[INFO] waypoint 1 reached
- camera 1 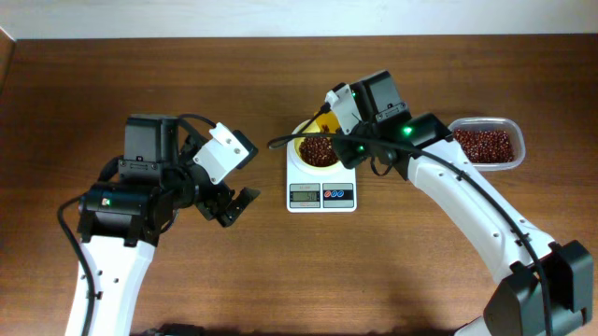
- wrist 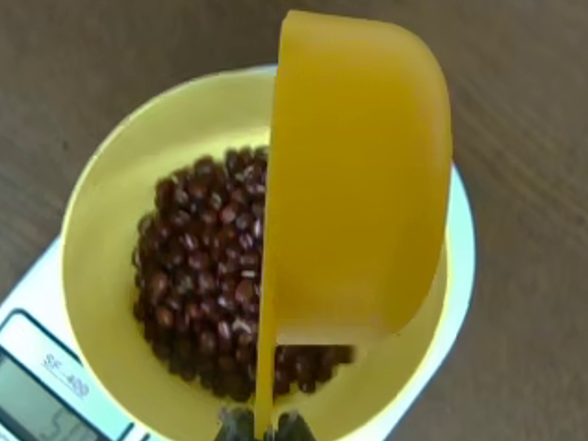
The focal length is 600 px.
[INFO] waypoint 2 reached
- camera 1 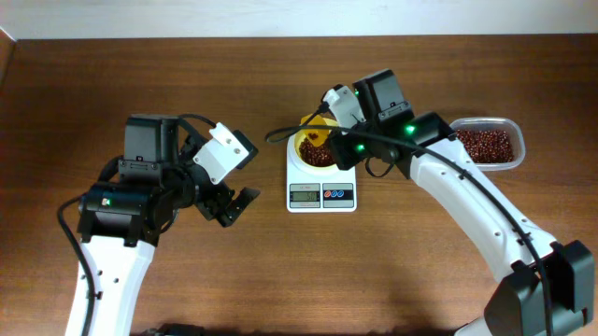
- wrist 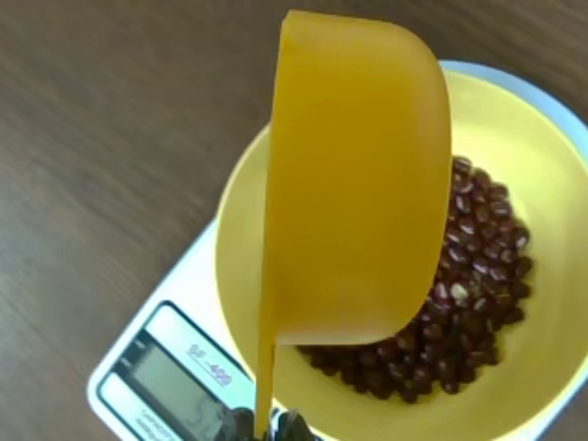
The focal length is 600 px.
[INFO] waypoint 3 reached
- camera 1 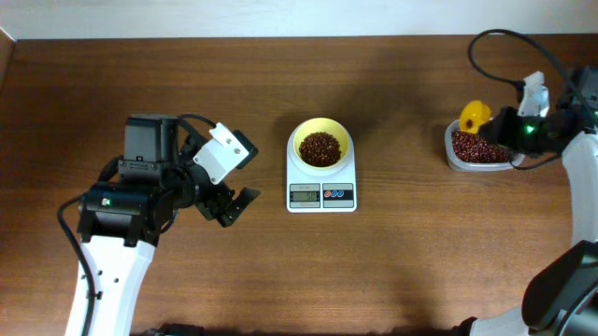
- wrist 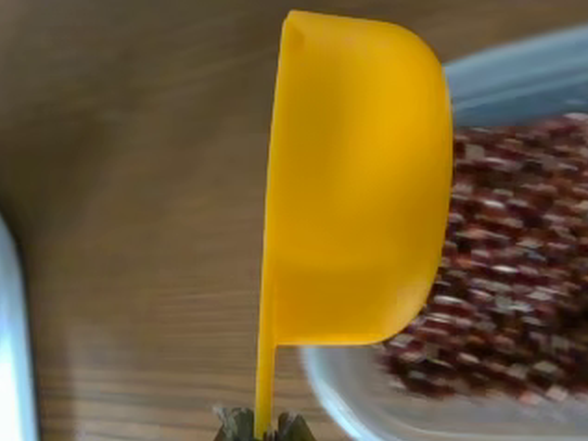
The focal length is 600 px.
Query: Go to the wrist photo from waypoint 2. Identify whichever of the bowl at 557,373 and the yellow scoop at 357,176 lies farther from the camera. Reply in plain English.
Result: From the camera's viewpoint, the farther of the bowl at 557,373 and the yellow scoop at 357,176 is the bowl.
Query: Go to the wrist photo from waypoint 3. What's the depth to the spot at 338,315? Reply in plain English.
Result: The range from the camera to the spot at 338,315 is 10.4 centimeters.
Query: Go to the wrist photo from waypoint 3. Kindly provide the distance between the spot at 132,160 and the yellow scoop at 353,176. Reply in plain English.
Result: The segment joining the spot at 132,160 and the yellow scoop at 353,176 has a length of 23.6 centimeters.
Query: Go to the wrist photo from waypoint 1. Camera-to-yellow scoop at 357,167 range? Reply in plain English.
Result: Along the camera's viewing axis, the yellow scoop at 357,167 is 10.1 centimeters out.
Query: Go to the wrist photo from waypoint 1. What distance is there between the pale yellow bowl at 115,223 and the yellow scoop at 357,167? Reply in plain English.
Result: The distance from the pale yellow bowl at 115,223 to the yellow scoop at 357,167 is 12.7 centimeters.
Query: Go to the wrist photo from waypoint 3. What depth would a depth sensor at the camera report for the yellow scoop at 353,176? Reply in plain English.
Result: Looking through the camera, the yellow scoop at 353,176 is about 10.1 centimeters away.
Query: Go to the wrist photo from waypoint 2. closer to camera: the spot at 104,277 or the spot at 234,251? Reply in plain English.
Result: Out of the spot at 104,277 and the spot at 234,251, closest to the camera is the spot at 234,251.
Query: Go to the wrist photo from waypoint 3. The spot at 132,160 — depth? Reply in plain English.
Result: Seen from the camera, the spot at 132,160 lies at a depth of 31.5 centimeters.
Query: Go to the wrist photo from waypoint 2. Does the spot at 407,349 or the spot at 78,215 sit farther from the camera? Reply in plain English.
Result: Of the spot at 407,349 and the spot at 78,215, the camera is farther from the spot at 78,215.
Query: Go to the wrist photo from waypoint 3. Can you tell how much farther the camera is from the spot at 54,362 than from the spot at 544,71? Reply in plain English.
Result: Taking the spot at 544,71 as the reference, the spot at 54,362 is farther away by 16.7 centimeters.
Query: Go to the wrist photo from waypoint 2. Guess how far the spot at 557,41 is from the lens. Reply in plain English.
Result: The depth at the spot at 557,41 is 27.4 centimeters.
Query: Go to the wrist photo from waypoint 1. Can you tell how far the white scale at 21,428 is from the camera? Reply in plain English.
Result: The white scale at 21,428 appears at a camera distance of 23.7 centimeters.
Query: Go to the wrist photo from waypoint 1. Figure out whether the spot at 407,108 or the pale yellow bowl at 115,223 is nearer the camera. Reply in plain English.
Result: Of the spot at 407,108 and the pale yellow bowl at 115,223, the one nearer the lens is the spot at 407,108.
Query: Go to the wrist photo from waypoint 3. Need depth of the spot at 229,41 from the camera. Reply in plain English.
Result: From the lens, the spot at 229,41 is about 29.2 centimeters away.
